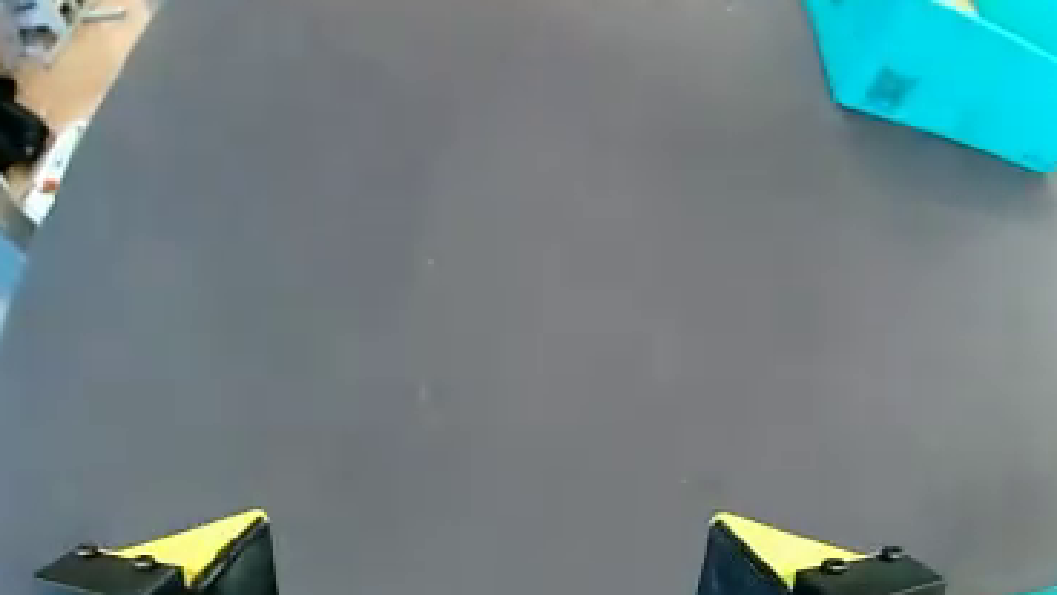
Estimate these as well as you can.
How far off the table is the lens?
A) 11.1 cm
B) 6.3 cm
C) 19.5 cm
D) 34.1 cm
D
